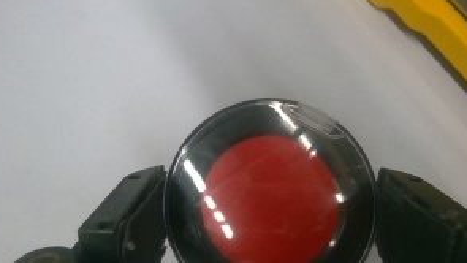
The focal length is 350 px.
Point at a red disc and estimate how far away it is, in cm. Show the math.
Position in the image: (271, 198)
Endpoints: (231, 147), (308, 262)
Apparent size = √((308 − 231)² + (262 − 147)²) = 138 px
Real size ≈ 3.3 cm
Depth = focal length × real size / apparent size = 350 × 3.3 / 138 = 8.4 cm
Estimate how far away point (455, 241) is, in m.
0.066
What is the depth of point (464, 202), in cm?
18.1
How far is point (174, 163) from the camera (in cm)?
8.7
